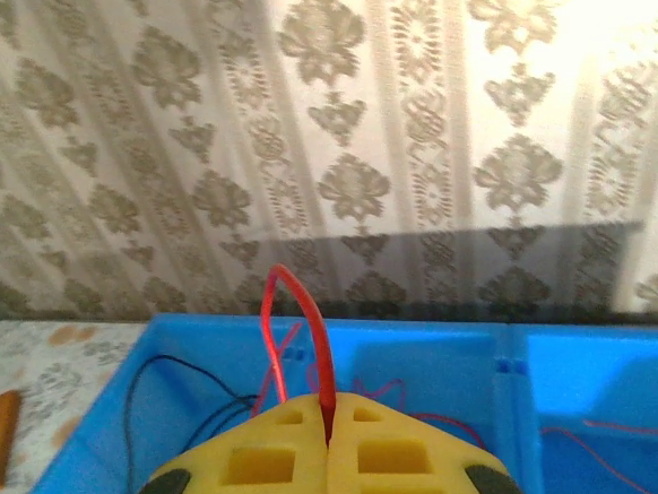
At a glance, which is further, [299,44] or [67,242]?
[67,242]

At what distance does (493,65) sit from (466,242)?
16.4 centimetres

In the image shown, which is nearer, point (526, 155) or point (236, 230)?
point (526, 155)

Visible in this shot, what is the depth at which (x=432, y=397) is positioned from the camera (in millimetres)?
363

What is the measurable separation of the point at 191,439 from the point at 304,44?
36.7 centimetres

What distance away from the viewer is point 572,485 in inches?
12.55

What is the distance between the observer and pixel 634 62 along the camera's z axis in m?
0.303

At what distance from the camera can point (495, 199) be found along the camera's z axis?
0.390m

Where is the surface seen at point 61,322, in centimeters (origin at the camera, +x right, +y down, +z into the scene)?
(-38.3, 10.8, 61.9)

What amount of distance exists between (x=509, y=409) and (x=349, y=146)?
0.241 metres

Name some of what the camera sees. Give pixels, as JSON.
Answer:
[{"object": "red cable", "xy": [319, 335]}]

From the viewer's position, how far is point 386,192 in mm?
410

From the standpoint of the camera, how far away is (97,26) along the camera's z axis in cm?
36.8

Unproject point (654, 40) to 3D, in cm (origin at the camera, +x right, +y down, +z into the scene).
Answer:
(21.4, -13.7, 29.3)

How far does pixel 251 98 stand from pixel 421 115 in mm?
144

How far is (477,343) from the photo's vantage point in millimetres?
311

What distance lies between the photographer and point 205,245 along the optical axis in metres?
0.503
